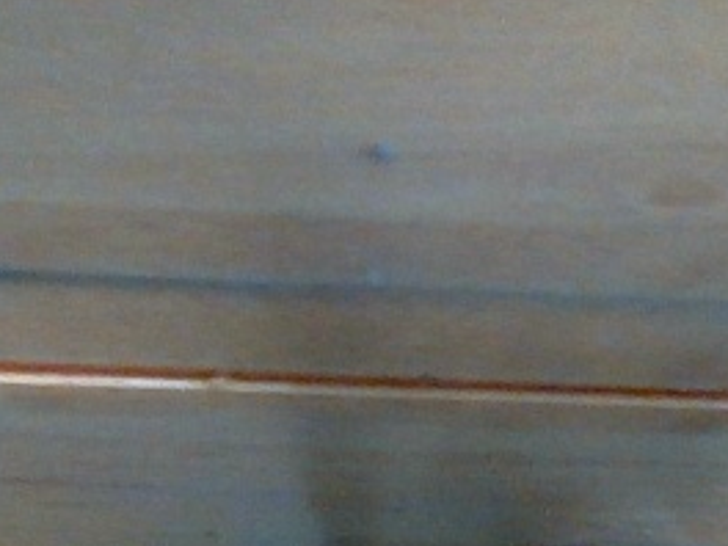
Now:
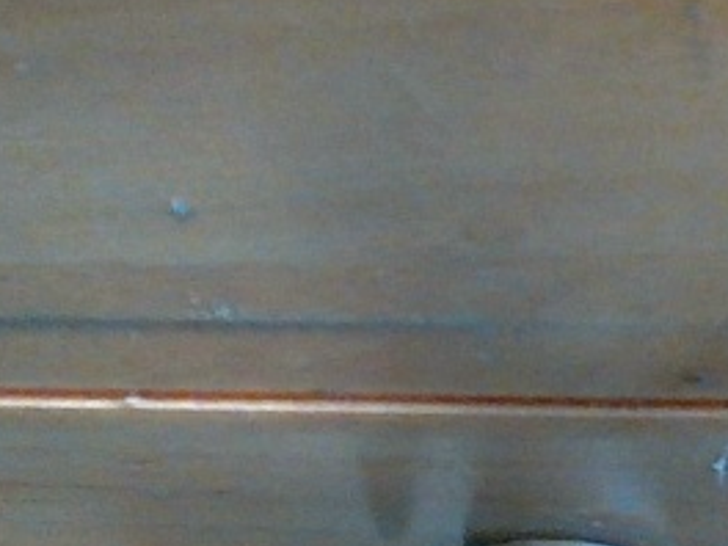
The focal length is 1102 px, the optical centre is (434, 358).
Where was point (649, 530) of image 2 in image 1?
moved
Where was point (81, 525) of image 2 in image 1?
moved
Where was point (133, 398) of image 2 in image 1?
moved
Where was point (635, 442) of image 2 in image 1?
moved
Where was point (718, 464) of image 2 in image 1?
moved
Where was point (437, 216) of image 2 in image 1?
moved
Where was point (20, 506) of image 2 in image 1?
moved
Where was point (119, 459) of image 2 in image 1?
moved
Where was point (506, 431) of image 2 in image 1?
moved
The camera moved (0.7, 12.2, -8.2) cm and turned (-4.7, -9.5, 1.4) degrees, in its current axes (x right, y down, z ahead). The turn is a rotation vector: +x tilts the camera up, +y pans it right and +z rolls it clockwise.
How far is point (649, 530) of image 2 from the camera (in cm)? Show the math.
Match in image 1: it moved, so can't triangulate
Depth by eye ≈ 8.8 cm
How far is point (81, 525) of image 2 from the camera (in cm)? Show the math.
Match in image 1: it moved, so can't triangulate
Depth by eye ≈ 8.9 cm
